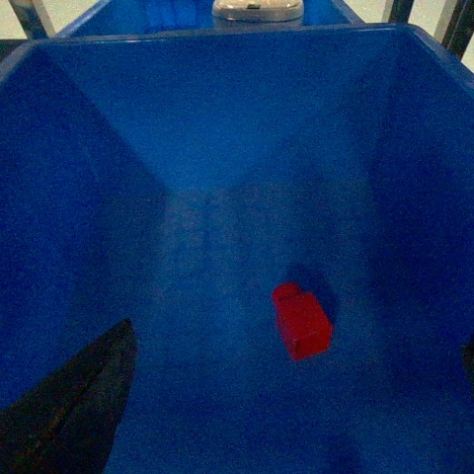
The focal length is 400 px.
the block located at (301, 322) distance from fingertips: 8.0 inches
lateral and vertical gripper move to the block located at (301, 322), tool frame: right 0.6 inches / down 5.2 inches
